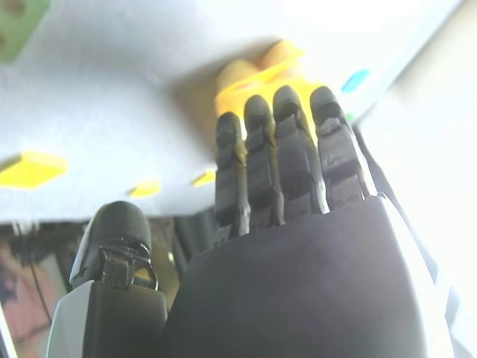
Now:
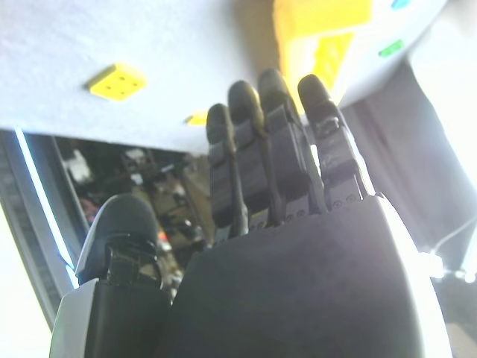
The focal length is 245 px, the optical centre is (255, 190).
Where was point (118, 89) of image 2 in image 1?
[29, 177]
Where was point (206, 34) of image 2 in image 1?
[141, 121]
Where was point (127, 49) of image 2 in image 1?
[37, 139]
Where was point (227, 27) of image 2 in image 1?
[166, 114]
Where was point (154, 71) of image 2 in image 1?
[79, 156]
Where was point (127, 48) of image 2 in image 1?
[38, 139]
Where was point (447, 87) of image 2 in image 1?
[394, 155]
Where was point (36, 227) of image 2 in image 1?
out of view
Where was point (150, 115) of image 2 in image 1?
[80, 192]
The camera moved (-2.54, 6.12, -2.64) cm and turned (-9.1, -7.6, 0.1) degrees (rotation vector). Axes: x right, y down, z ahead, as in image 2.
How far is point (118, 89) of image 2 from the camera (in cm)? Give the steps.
Same point in image 1: (29, 177)
Lens distortion: small
Without the rotation = (29, 177) rotated by (9.1, 7.6, -0.1) degrees = (79, 141)
Disparity in y = 141 - 89 = 52 px
Pixels from centre = 141 - 190 = -49 px
Depth = (focal length * move down - pixels from centre * move ahead) / disparity = (245 * 6.12 - (-49) * (-2.64)) / 52 = (1499.4 - 129.36) / 52 = 1370.04 / 52 = 26.3 cm
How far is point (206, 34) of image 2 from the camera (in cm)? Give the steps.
Same point in image 1: (141, 121)
Lens distortion: small
Without the rotation = (141, 121) rotated by (9.1, 7.6, -0.1) degrees = (173, 82)
Disparity in y = 82 - 34 = 48 px
Pixels from centre = 82 - 190 = -108 px
Depth = (focal length * move down - pixels from centre * move ahead) / disparity = (245 * 6.12 - (-108) * (-2.64)) / 48 = (1499.4 - 285.12) / 48 = 1214.28 / 48 = 25.3 cm
